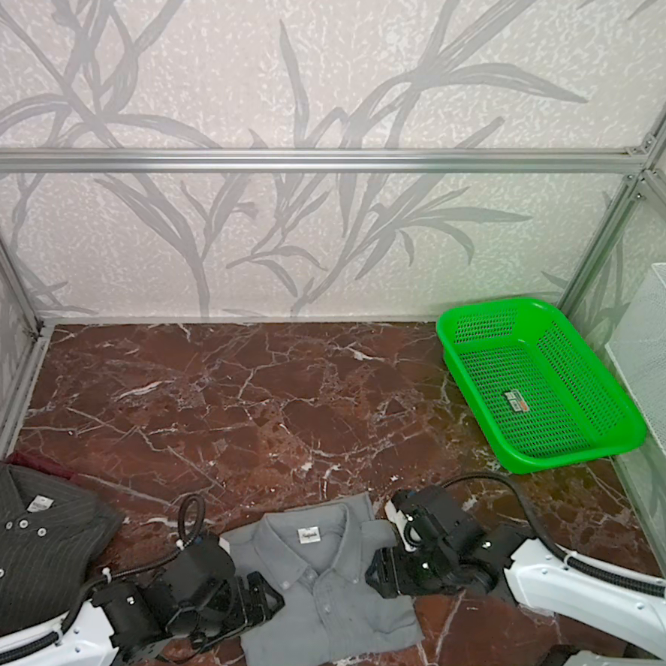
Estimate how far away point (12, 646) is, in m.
0.507
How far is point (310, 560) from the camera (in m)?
0.865
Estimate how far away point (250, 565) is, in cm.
85.9
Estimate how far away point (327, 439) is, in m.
1.060
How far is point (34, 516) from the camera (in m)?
0.864
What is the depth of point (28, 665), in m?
0.504
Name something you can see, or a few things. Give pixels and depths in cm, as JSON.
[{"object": "green plastic basket", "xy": [534, 393], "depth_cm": 111.5}, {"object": "dark striped folded shirt", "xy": [9, 526], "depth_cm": 87.2}]
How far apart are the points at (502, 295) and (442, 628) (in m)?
0.739
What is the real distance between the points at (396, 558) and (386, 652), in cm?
15.1
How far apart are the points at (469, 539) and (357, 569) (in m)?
0.224
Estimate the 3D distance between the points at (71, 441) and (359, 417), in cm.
55.7
